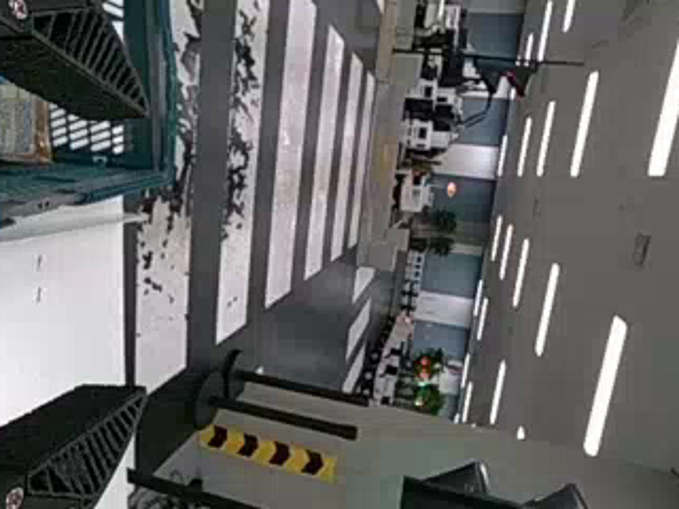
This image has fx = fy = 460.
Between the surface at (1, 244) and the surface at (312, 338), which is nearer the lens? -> surface at (1, 244)
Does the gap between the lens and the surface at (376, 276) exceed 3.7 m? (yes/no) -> Yes.
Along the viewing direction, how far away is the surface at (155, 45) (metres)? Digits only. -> 0.40
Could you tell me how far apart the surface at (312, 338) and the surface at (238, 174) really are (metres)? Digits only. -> 2.70
